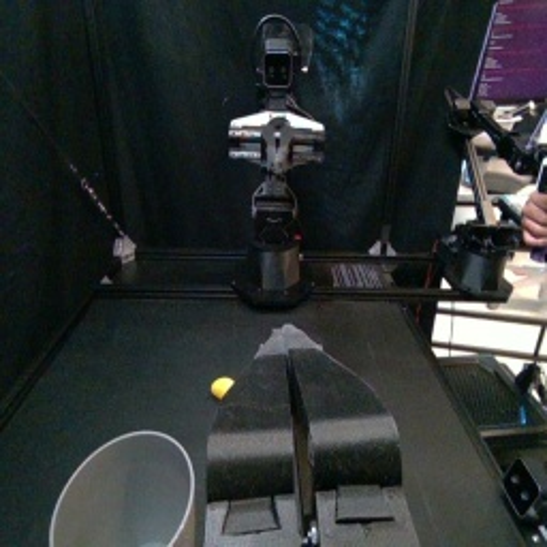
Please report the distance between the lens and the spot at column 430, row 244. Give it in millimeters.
Depth: 1041 mm.
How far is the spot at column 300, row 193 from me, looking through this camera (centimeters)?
Close to 101.0 cm.
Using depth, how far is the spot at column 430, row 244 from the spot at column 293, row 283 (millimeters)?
Somewhere around 522 mm.
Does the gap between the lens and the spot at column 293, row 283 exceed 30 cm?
yes
